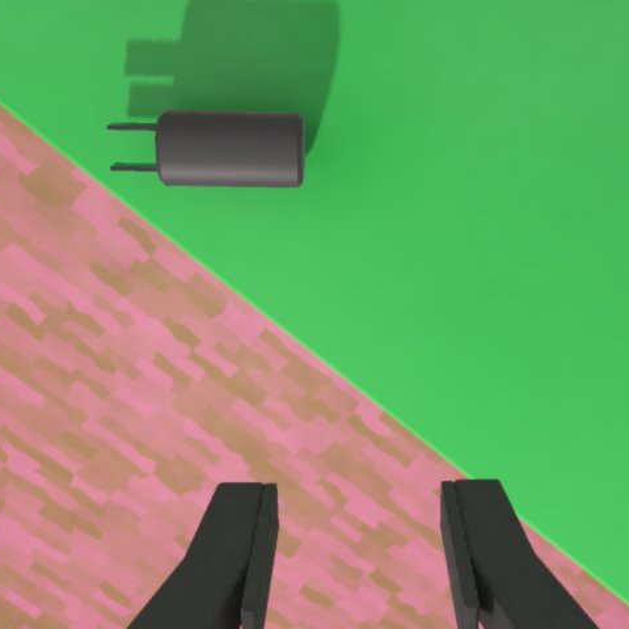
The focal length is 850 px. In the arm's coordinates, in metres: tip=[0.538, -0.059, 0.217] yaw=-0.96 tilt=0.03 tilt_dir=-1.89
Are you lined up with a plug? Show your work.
Plug: at (224, 148)
Spot straight below the gripper: (350, 275)
Offset right in the image ≈ -0.038 m
Offset up in the image ≈ 0.049 m
Image right, in the arm's axes = (cos(yaw), sin(yaw)) = (cos(-0.96), sin(-0.96)) = (0.574, -0.819)
Image up, in the arm's axes = (-sin(yaw), cos(yaw)) = (0.819, 0.574)
Move = offset right × image right + offset up × image up = -0.038 × (0.574, -0.819) + 0.049 × (0.819, 0.574) = (0.018, 0.059) m
Target = tip + move = (0.538, -0.059) + (0.018, 0.059) = (0.556, 0.000) m
Length of the move = √(0.018² + 0.059²) = 0.062 m
Lined up (within 0.02 m)? 0.062 ≥ 0.02, so no
